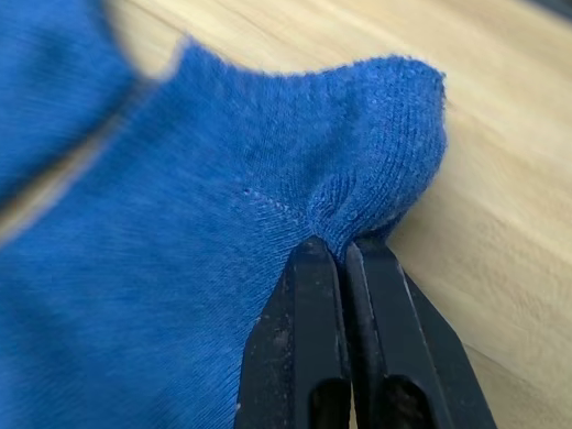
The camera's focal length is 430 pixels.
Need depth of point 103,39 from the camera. It's about 5.1 inches away.
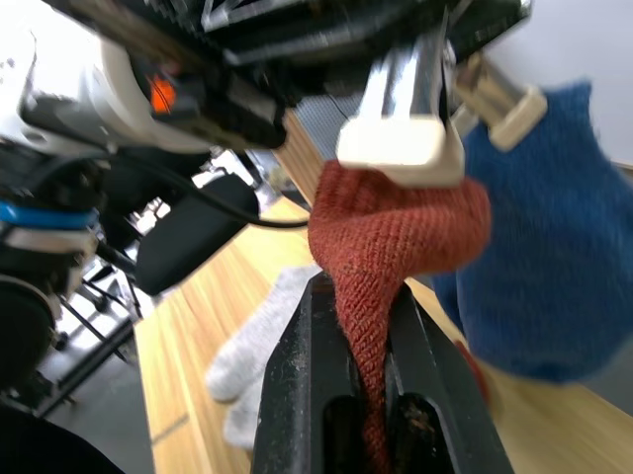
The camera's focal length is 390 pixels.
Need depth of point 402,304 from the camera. It's about 2.7 inches away.
